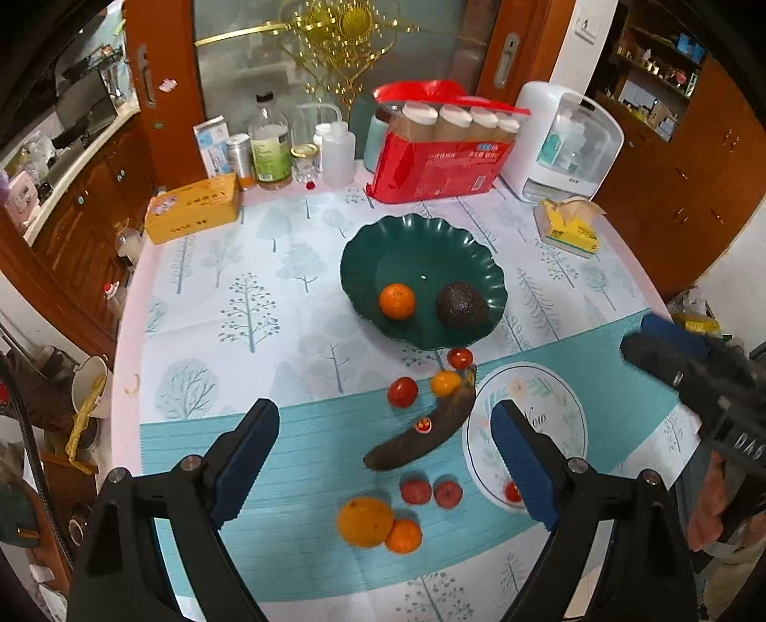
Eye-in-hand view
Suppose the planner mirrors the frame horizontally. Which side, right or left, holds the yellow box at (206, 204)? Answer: right
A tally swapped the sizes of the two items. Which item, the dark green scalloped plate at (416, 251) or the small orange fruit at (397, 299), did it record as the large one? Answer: the small orange fruit
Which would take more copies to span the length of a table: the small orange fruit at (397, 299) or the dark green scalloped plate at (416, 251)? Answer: the small orange fruit
